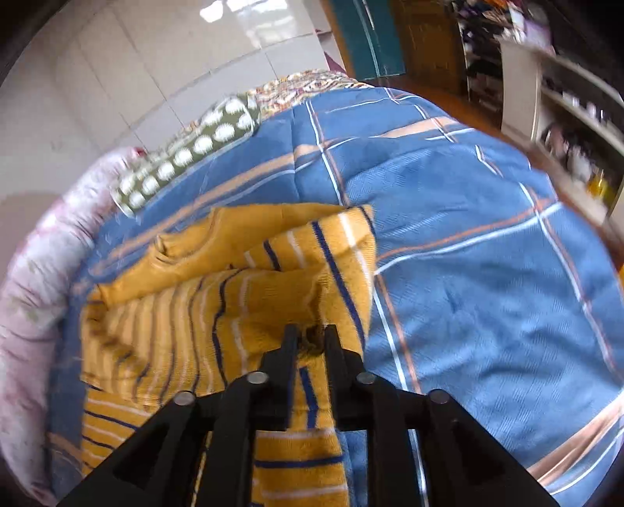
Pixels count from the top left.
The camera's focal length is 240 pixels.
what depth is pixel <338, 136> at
Approx. 0.312 m.
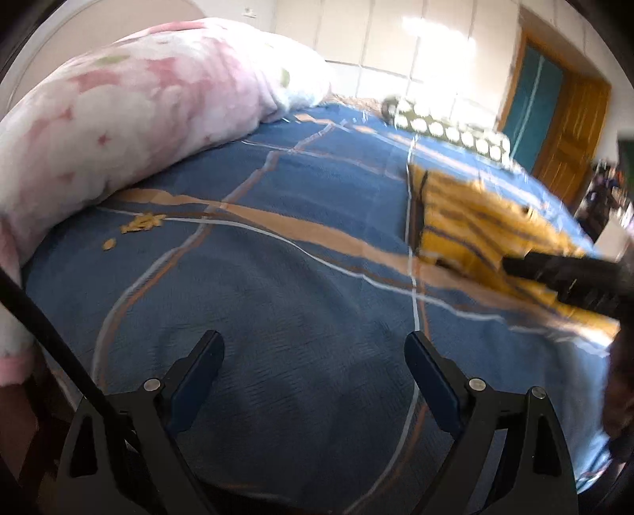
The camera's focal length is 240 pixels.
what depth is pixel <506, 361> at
Approx. 0.131 m.
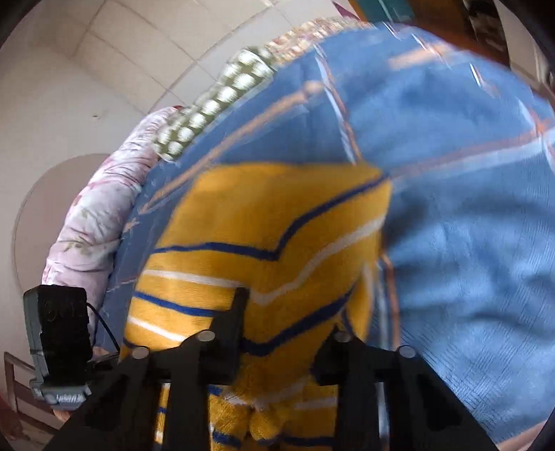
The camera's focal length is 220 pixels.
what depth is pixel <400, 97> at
Approx. 0.154 m.
